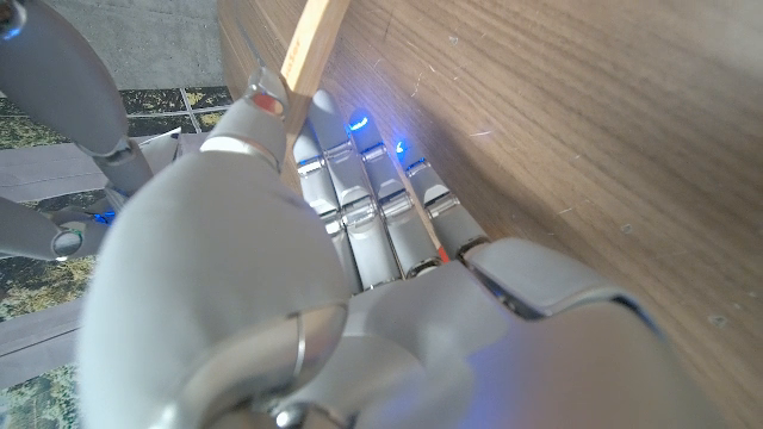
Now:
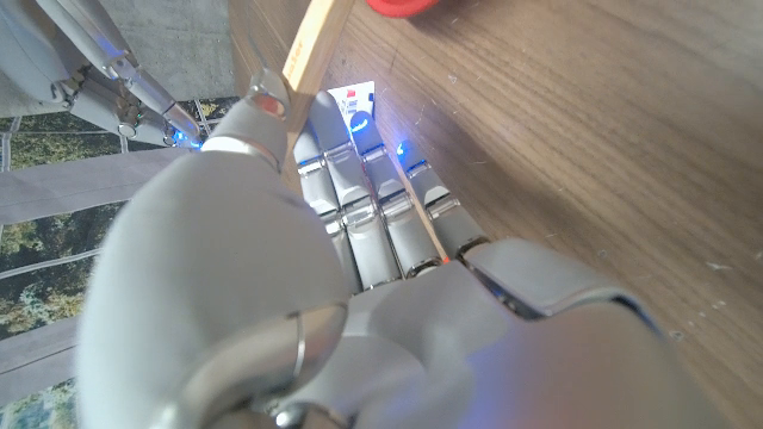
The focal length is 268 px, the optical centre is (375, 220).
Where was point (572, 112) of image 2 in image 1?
[595, 65]
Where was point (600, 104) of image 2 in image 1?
[630, 51]
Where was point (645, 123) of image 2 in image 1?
[687, 68]
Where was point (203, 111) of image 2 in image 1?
[188, 100]
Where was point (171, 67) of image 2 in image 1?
[154, 52]
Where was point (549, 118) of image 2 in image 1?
[566, 75]
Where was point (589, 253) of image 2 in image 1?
[611, 229]
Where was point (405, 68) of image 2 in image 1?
[402, 35]
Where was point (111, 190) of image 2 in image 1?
[83, 178]
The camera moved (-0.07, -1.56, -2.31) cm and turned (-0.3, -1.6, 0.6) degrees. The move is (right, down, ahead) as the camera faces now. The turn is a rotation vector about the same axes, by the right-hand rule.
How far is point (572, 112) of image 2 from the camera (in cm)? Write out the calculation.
Same point in image 1: (595, 65)
Lens distortion: small, but non-square pixels can throw off triangulation
Estimated depth ≈ 14.8 cm
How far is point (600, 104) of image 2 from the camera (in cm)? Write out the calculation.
Same point in image 1: (630, 51)
Lens distortion: small, but non-square pixels can throw off triangulation
Estimated depth ≈ 13.8 cm
